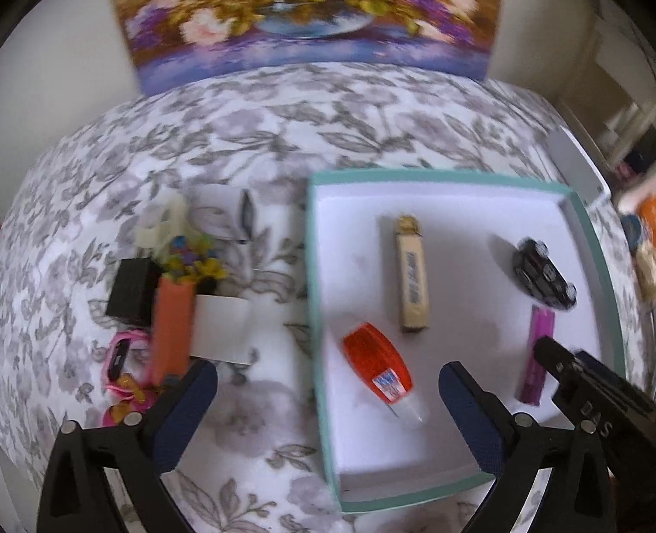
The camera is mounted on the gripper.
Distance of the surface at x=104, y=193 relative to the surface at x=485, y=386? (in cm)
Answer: 42.2 cm
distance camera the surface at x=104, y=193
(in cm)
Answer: I'd say 22.6 cm.
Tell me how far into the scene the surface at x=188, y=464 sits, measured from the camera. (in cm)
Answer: It's 13.9 cm away.
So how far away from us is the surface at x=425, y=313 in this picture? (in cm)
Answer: Its depth is about 15.7 cm.
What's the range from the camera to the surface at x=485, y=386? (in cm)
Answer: Somewhere near 15.6 cm.
